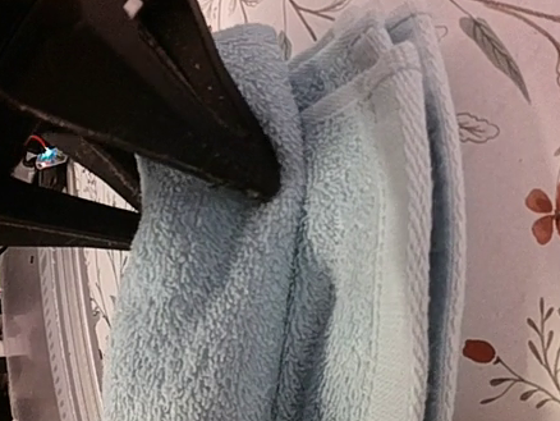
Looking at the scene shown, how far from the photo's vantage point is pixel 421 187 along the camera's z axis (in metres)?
0.093

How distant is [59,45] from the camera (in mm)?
58

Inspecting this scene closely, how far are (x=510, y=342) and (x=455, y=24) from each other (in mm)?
80

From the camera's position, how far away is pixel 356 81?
113 mm

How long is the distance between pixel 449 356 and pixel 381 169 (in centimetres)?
4.6

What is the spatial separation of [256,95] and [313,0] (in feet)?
0.183

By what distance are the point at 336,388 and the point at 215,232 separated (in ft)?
0.163

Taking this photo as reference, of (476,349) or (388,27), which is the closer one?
(476,349)

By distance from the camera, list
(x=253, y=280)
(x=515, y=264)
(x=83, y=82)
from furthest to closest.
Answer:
(x=253, y=280)
(x=515, y=264)
(x=83, y=82)

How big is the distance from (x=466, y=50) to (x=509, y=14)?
15mm

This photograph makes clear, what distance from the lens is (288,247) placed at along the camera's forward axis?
0.114 m

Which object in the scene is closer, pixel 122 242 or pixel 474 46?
pixel 474 46

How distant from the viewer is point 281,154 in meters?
0.113

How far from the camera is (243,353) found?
0.102 m

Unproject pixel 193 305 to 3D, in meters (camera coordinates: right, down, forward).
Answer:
(-0.021, 0.023, 0.105)

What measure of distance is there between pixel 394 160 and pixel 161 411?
0.272 feet

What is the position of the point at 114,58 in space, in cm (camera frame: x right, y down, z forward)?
(-2.7, -2.5, 6.5)

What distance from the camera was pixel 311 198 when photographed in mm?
118

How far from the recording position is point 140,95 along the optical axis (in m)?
0.073

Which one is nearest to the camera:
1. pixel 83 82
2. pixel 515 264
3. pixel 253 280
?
pixel 83 82

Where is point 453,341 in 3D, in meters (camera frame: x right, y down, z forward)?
(0.039, 0.029, 0.090)

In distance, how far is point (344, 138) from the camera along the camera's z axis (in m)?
0.114
